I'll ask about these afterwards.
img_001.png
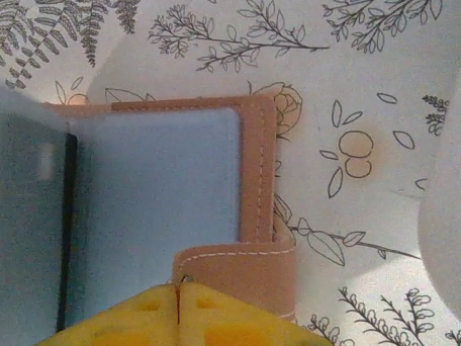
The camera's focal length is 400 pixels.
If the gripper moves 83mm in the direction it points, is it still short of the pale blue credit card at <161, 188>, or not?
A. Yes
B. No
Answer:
B.
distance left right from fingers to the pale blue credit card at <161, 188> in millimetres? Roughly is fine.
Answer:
5mm to the left
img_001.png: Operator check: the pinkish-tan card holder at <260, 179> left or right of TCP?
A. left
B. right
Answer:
B.
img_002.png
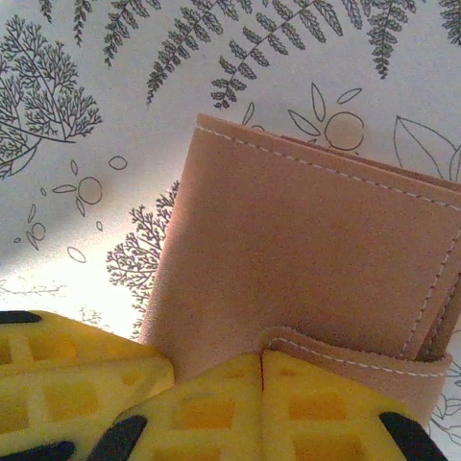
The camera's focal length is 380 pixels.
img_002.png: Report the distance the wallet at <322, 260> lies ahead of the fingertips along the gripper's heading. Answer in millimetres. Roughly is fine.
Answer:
7mm
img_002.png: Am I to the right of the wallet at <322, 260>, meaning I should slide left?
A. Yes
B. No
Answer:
B.
